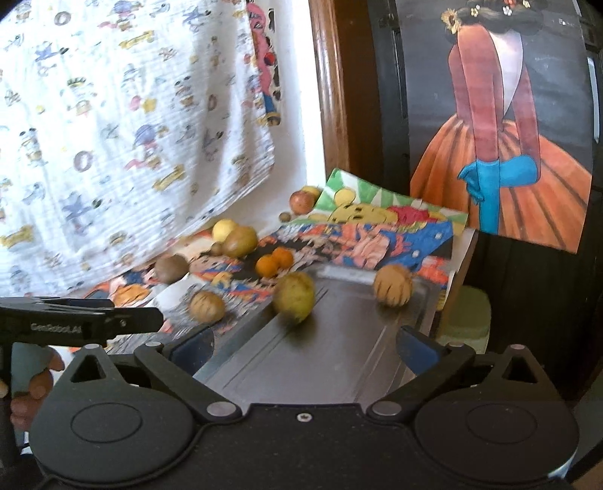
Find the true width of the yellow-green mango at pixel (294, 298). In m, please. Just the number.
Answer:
0.052
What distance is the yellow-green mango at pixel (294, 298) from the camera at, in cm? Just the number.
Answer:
31.9
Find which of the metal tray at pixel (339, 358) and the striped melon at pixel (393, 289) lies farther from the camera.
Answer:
striped melon
